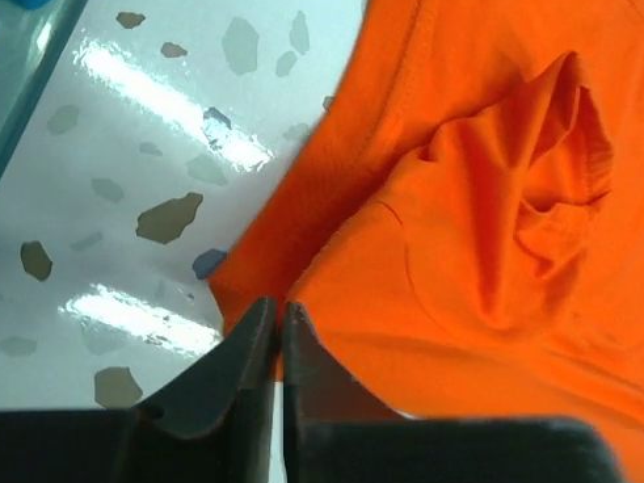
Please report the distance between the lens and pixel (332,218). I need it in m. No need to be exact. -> 0.22 m
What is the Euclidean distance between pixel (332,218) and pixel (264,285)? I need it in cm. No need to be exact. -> 4 cm
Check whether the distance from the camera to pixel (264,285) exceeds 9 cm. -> yes
